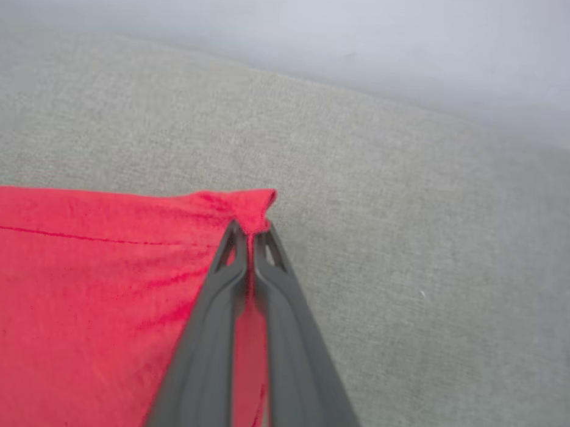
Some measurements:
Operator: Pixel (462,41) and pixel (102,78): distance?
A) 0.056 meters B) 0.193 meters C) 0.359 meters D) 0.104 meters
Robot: C) 0.359 meters
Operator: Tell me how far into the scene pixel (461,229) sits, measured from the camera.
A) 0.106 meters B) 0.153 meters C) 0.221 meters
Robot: C) 0.221 meters
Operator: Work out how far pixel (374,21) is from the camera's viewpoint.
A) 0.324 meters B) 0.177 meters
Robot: A) 0.324 meters
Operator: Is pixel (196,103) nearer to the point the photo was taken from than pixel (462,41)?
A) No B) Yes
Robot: B) Yes
